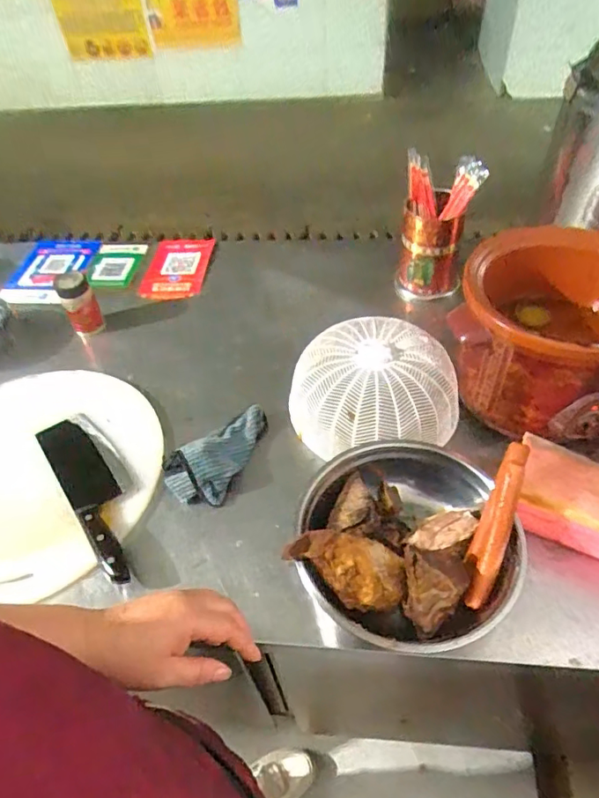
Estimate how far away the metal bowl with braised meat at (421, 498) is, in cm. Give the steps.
Opposite edges: (295, 562), (527, 562)
Actual span ≈ 26.3 cm
Apparent span = 527 - 295 = 232 px
Focal length ≈ 530 px
Depth = focal length · actual span / apparent span = 530 · 26.3 / 232 = 60.1 cm
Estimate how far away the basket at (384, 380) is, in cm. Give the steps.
Opposite edges: (289, 390), (458, 390)
Actual span ≈ 23.7 cm
Apparent span = 458 - 289 = 169 px
Depth = focal length · actual span / apparent span = 530 · 23.7 / 169 = 74.3 cm
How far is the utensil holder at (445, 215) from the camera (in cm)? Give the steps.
Opposite edges: (464, 157), (449, 295)
Actual span ≈ 24.0 cm
Apparent span = √((464 - 449)² + (295 - 157)²) = 139 px
Depth = focal length · actual span / apparent span = 530 · 24.0 / 139 = 91.5 cm
